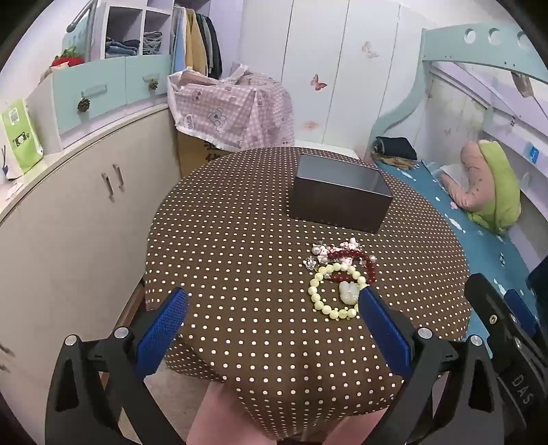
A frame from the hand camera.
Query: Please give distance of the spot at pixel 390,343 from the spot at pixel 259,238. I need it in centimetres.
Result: Approx. 22.4cm.
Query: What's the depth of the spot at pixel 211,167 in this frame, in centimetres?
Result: Approx. 42.5cm.
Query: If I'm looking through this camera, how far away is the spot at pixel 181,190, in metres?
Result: Approx. 0.352m.
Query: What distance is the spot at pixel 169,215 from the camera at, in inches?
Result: Approx. 11.7in.
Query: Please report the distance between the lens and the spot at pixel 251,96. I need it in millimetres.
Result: Approx. 794mm.
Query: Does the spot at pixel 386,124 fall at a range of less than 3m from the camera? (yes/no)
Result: Yes.
